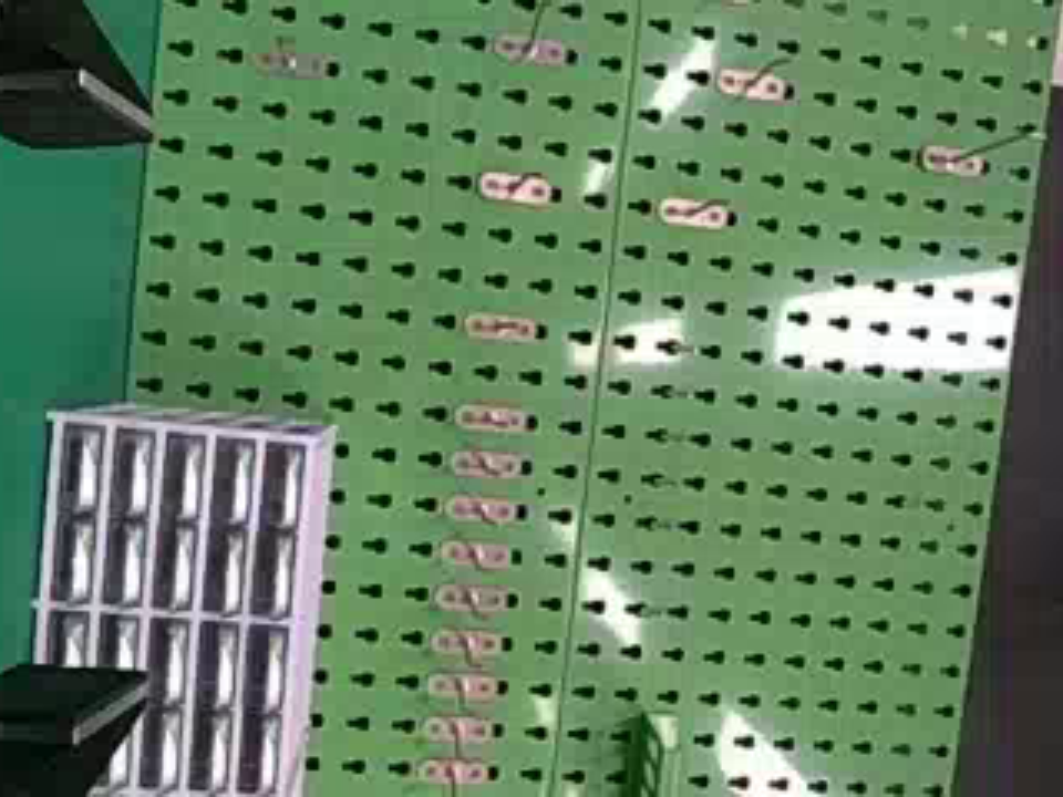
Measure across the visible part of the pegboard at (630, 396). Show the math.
Actual span: about 97.4 cm
Edges: (137, 396), (1001, 396)
Span in pixels = 1001 - 137 = 864 px
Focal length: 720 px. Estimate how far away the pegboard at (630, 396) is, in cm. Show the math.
Depth = focal length * actual span / span in pixels = 720 * 97.4 / 864 = 81.2 cm
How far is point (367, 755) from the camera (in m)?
0.787
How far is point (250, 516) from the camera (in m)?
0.608
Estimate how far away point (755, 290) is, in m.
0.803
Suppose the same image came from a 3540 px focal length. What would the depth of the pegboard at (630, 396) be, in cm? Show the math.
Depth = focal length * actual span / span in pixels = 3540 * 97.4 / 864 = 399.1 cm
